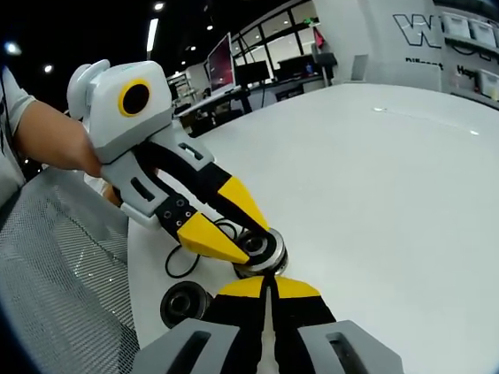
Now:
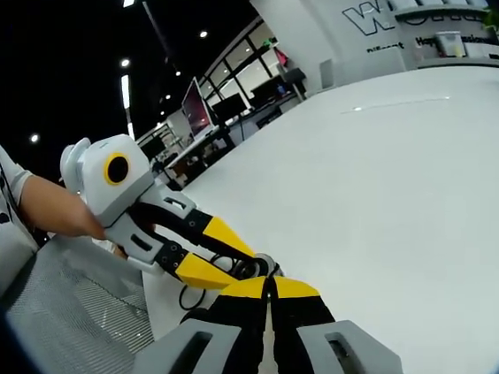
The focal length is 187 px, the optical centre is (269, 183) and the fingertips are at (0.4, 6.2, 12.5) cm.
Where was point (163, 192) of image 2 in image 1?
[179, 136]
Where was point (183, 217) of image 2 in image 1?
[198, 170]
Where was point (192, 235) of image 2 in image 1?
[203, 192]
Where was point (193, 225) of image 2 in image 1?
[207, 181]
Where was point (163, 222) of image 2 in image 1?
[171, 170]
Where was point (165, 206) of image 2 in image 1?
[179, 152]
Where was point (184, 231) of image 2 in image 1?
[195, 185]
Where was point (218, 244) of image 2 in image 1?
[232, 208]
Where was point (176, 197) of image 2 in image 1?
[193, 145]
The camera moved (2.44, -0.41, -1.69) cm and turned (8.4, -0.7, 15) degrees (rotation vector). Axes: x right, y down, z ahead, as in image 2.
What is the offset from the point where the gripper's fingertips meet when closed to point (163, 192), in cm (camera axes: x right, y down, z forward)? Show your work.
Same point in image 1: (179, 136)
Lens distortion: too large to triangulate
Depth ≈ 15.9 cm
Right of the camera ≈ -10.2 cm
Down from the camera ≈ 0.8 cm
From the fingertips = (right, down, depth) - fingertips = (-10.2, 0.8, 15.9) - (0.4, 6.2, 12.5) = (-10.6, -5.4, 3.4) cm
If I closed now, would that point be between the fingertips? no
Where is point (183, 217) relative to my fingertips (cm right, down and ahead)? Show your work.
Same point in image 1: (198, 170)
Lens distortion: too large to triangulate
Depth ≈ 14.8 cm
Right of the camera ≈ -7.4 cm
Down from the camera ≈ 3.0 cm
From the fingertips = (right, down, depth) - fingertips = (-7.4, 3.0, 14.8) - (0.4, 6.2, 12.5) = (-7.8, -3.2, 2.3) cm
If I closed now, would that point be between the fingertips? no
